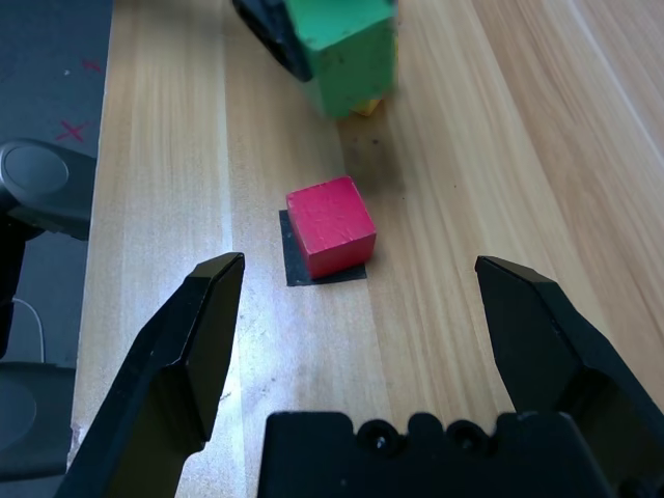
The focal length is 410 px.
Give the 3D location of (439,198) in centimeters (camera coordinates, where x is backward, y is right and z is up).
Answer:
(-27.6, 7.6, 3.3)

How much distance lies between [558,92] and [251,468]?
1.109 feet

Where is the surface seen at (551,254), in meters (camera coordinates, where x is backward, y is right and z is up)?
(-0.259, 0.143, -0.004)

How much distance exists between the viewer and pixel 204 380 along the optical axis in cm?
9.0

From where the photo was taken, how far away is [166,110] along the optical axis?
1.004ft

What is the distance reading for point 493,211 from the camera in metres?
0.272

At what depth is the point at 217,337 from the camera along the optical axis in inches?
3.96

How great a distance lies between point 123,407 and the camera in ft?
0.229

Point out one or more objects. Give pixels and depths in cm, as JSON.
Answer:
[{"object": "red block", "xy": [330, 224], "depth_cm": 22.4}, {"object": "green block", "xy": [341, 43], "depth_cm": 16.7}]

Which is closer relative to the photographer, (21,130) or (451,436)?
(451,436)

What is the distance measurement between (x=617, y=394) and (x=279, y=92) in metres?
0.295

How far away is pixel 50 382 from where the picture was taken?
36.3cm

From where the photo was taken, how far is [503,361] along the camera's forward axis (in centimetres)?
11.0

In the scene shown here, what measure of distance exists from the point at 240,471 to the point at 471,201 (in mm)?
213

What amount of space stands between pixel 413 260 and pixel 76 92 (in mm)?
1488

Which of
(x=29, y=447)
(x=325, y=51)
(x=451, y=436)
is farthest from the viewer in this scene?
(x=29, y=447)

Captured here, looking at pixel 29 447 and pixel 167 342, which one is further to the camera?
pixel 29 447

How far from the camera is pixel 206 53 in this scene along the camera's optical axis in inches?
13.04
